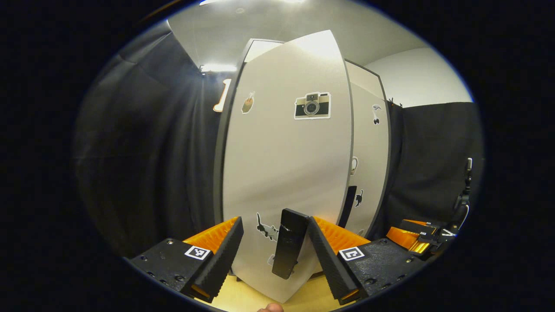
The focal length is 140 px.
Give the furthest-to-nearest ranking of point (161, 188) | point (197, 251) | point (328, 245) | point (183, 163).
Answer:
point (183, 163) → point (161, 188) → point (328, 245) → point (197, 251)

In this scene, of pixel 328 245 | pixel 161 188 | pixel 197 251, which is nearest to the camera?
pixel 197 251

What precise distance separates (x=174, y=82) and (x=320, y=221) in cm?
79.5

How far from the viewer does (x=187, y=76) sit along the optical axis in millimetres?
512

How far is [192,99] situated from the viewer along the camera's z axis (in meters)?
0.629

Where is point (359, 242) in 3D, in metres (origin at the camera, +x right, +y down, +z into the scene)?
(0.065, 0.076, 0.077)

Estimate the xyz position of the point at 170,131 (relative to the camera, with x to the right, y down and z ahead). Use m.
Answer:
(-0.516, -0.146, 0.512)

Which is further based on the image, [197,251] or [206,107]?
[206,107]

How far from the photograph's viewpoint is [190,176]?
25.36 inches

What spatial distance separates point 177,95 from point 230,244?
29.80 inches

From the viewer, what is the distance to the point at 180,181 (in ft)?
1.940

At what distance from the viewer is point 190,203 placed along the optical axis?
0.635 metres

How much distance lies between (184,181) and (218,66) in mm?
884

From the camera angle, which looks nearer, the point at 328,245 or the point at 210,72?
the point at 328,245

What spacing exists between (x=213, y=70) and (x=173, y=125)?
0.534 metres

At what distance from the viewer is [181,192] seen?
1.951ft

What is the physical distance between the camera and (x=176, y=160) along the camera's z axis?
568mm

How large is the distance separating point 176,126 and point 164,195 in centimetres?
39.3

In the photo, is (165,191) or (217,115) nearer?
(165,191)

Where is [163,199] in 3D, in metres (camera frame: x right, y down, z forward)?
(-0.548, 0.227, 0.466)

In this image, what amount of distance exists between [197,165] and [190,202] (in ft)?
0.816

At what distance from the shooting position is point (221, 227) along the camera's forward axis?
112 millimetres

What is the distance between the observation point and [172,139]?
533 millimetres
